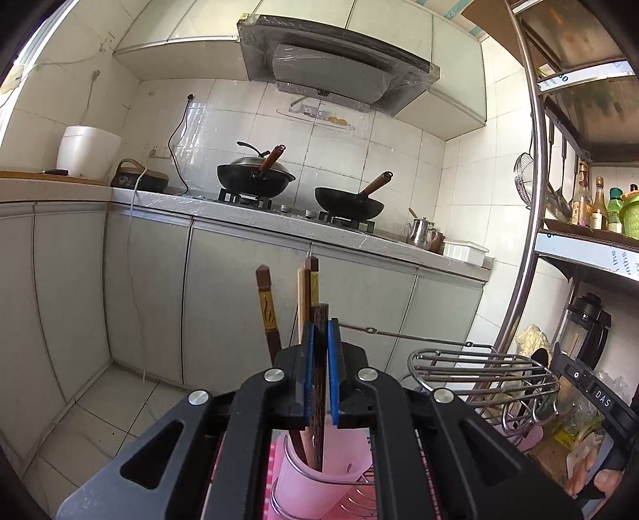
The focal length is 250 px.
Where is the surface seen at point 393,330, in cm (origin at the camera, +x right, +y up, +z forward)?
(27.3, -24.5, 86.2)

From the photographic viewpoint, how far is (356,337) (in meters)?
0.846

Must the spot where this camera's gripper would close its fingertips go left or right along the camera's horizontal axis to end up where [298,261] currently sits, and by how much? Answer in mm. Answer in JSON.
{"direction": "left", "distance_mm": 65}

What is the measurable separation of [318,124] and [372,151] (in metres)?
0.343

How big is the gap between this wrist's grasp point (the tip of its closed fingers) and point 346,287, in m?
0.679

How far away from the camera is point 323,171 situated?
1.260 meters

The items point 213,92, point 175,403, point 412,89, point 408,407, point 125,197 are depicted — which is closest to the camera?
point 408,407

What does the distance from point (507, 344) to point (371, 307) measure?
1.624 feet

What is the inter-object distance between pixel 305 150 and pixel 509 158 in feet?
3.398

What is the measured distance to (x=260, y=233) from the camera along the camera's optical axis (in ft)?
2.400

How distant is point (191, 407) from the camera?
60 mm

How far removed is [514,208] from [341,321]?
85.5cm

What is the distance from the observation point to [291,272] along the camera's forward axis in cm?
76.8

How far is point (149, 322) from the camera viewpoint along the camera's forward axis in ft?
2.376

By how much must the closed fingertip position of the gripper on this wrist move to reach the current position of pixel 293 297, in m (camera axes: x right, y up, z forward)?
(-0.084, -0.074, 0.654)

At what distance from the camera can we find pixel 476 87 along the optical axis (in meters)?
0.869

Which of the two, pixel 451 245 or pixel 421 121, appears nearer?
pixel 451 245

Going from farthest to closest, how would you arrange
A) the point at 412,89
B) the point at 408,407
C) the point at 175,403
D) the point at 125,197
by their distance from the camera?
the point at 412,89
the point at 175,403
the point at 125,197
the point at 408,407

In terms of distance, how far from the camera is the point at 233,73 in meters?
0.996

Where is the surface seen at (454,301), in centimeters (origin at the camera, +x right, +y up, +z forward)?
(54.4, -15.2, 88.2)

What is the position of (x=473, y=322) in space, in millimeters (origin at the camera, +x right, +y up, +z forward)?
(682, -259, 923)

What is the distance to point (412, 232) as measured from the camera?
111.2 cm

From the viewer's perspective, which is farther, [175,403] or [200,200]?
[175,403]

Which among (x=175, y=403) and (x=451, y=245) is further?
(x=451, y=245)

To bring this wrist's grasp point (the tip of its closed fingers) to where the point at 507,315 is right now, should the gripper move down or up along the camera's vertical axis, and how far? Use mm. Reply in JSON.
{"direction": "down", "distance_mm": 72}

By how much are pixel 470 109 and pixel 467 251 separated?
76.0 cm

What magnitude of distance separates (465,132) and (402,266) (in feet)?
3.265
